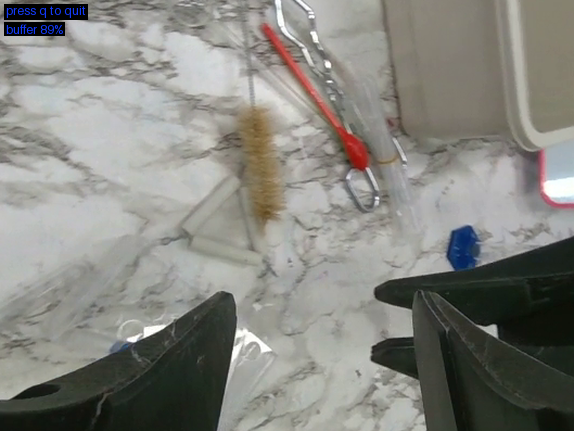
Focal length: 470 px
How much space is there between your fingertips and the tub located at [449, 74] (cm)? around 30.4 cm
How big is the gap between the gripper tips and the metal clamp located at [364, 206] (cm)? around 29.5 cm
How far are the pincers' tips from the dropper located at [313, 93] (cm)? around 28.0 cm
